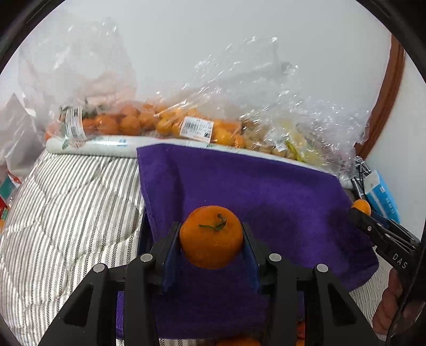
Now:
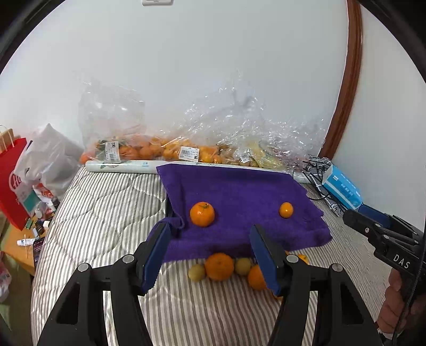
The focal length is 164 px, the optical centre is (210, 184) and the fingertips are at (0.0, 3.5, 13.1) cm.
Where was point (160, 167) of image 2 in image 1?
[143, 149]
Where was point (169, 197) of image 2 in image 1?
[146, 207]
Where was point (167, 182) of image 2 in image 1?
[150, 176]
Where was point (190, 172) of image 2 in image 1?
[195, 160]
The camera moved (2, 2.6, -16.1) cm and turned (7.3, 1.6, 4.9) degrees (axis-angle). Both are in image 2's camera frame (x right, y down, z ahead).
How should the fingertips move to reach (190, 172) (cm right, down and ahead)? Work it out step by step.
Match in image 1: (195, 160)
Lens distortion: small
Corrected for the turn = (195, 160) rotated by (-7.3, -1.6, -4.9) degrees = (189, 183)
Shift in y = 183 - 172 = 11 px
Pixels from centre = 183 - 184 = -1 px
Depth = (focal length × move down - pixels from centre × move ahead) / shift = (164 × 2.6 - (-1) × (-16.1)) / 11 = (426.4 - 16.1) / 11 = 410.3 / 11 = 37.3 cm
Right of the camera = (x - centre x) × depth / focal length = (190 - 210) × 37.3 / 164 = -4.5 cm
Down from the camera = (y - centre y) × depth / focal length = (172 - 184) × 37.3 / 164 = -2.7 cm
Offset = (right, down, depth) - fingertips = (-4.5, -2.7, 37.3) - (0.0, 3.5, 13.1) = (-4.5, -6.2, 24.2) cm
Between the fingers? no
